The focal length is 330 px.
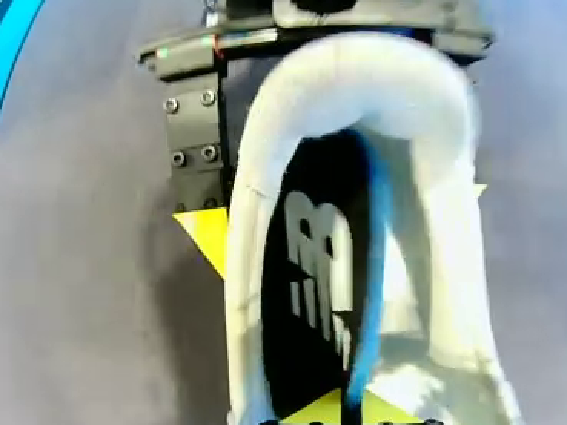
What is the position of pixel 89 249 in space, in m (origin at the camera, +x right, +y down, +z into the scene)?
(-0.121, 0.017, 0.174)

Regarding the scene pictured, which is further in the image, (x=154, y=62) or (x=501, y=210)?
(x=501, y=210)

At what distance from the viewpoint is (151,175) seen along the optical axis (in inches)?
6.98

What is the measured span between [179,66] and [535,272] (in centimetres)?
22.0

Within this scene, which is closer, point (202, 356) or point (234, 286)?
point (234, 286)

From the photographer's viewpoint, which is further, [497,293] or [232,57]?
[497,293]

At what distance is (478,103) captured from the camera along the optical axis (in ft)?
0.568

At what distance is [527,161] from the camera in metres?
0.167

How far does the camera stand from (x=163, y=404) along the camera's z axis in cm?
16.0

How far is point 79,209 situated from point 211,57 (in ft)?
0.447

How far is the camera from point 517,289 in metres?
0.156

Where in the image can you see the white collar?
[357, 103]

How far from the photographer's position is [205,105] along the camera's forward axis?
0.357ft

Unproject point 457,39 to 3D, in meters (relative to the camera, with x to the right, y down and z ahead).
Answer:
(0.056, -0.065, 0.091)

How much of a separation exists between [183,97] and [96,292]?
0.131 meters

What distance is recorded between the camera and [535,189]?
0.164m

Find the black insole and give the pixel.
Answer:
(312, 272)

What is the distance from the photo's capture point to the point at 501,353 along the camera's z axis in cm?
15.2

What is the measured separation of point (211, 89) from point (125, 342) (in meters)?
0.146
